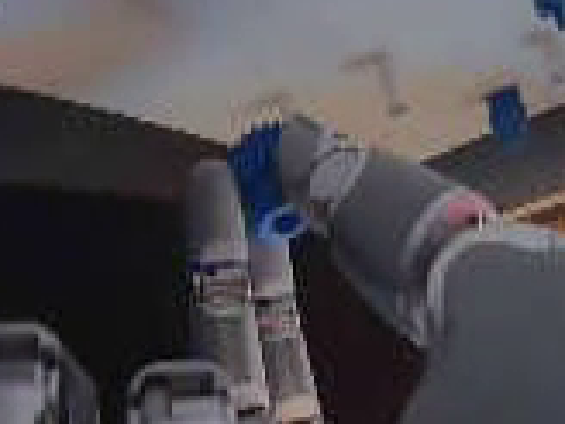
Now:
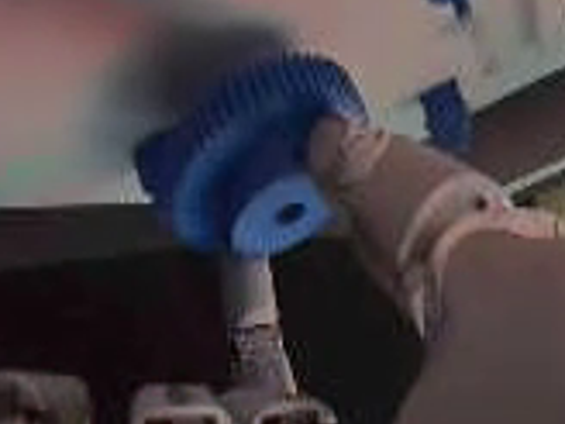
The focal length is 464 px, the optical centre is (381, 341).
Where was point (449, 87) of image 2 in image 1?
[510, 92]
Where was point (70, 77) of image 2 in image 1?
[254, 10]
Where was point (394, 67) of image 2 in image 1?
[468, 69]
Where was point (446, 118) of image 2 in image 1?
[505, 119]
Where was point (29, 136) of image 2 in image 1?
[196, 53]
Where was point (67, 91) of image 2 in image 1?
[245, 21]
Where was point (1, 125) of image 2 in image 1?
[182, 35]
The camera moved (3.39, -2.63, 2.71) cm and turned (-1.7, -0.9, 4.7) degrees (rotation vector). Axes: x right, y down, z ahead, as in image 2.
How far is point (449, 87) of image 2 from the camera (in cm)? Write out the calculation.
In image 1: (510, 92)
Lens distortion: too large to triangulate
Estimated depth ≈ 19.8 cm
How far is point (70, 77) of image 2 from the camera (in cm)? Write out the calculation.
In image 1: (254, 10)
Lens distortion: too large to triangulate
Estimated depth ≈ 9.1 cm
